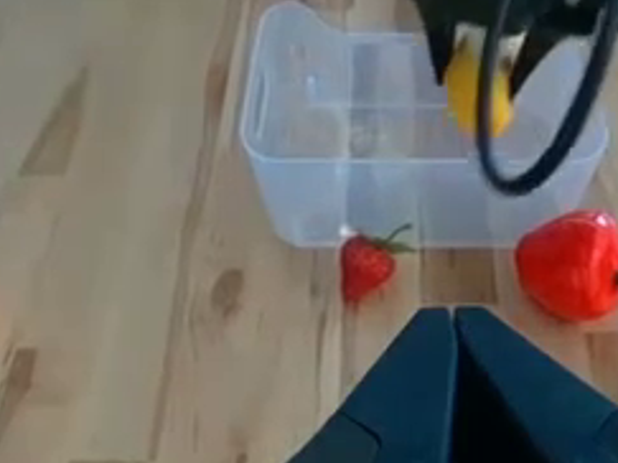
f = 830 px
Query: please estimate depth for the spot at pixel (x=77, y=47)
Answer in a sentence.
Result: The camera is separated from the spot at pixel (x=77, y=47) by 61.9 centimeters.
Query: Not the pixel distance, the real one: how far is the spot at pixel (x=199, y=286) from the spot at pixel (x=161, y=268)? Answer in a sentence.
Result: Going straight from the spot at pixel (x=199, y=286) to the spot at pixel (x=161, y=268) covers 2.7 centimeters.
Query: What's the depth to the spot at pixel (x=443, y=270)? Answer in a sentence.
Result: The z-distance from the camera to the spot at pixel (x=443, y=270) is 47.7 centimeters.
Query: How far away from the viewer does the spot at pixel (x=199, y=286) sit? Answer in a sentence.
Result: The spot at pixel (x=199, y=286) appears at a camera distance of 48.2 centimeters.
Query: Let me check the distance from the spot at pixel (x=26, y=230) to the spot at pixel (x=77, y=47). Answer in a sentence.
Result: The spot at pixel (x=26, y=230) and the spot at pixel (x=77, y=47) are 17.1 centimeters apart.
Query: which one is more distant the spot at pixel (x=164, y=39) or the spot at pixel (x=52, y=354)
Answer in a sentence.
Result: Looking at the spot at pixel (x=164, y=39) and the spot at pixel (x=52, y=354), the one further back is the spot at pixel (x=164, y=39).
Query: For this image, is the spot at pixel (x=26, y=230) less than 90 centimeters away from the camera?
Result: Yes.
